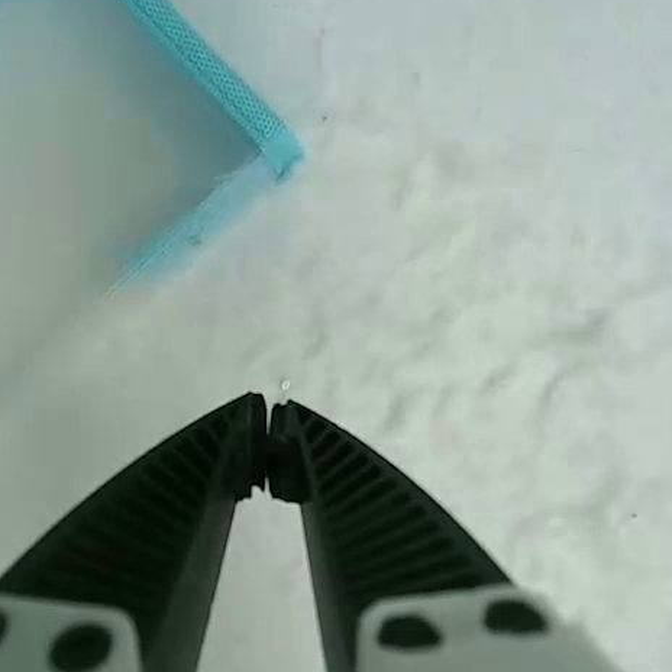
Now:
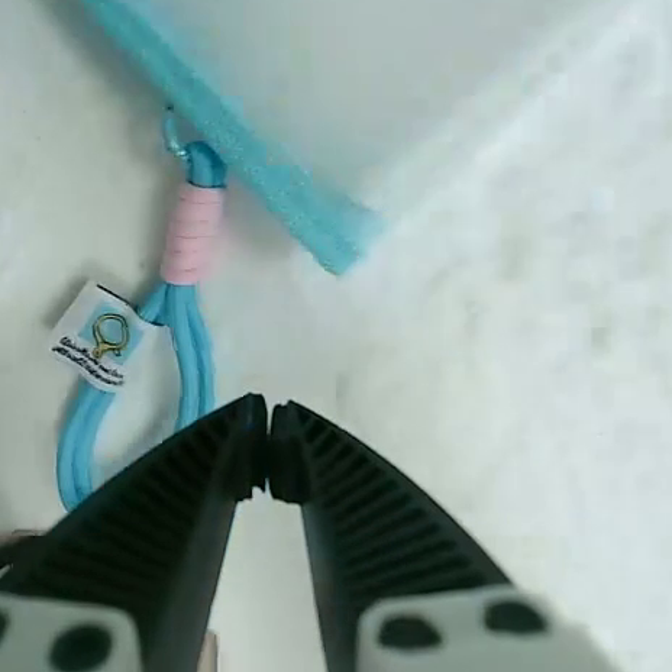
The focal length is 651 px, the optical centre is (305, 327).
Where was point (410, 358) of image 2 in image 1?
hidden
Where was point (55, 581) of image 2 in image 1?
on the gripper
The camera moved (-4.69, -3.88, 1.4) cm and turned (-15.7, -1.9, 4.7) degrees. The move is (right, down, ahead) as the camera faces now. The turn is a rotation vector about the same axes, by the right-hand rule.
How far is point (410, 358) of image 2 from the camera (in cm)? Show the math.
Match in image 1: hidden, so can't triangulate
Depth ≈ 20.6 cm
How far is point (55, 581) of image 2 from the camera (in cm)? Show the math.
Match in image 1: it moves with the camera, so can't triangulate
Depth ≈ 8.5 cm
